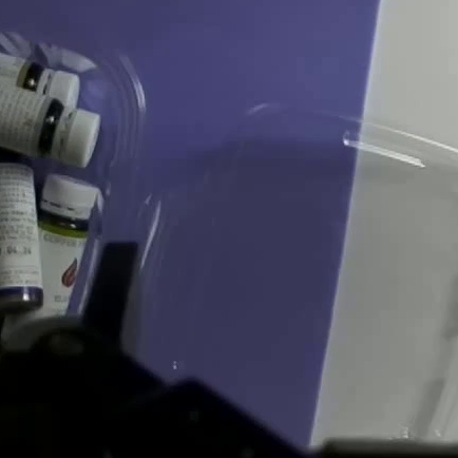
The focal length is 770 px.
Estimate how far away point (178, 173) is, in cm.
34.3
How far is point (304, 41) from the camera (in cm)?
33.9
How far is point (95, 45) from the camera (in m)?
0.34
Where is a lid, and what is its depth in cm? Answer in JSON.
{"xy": [70, 195], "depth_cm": 31.6}
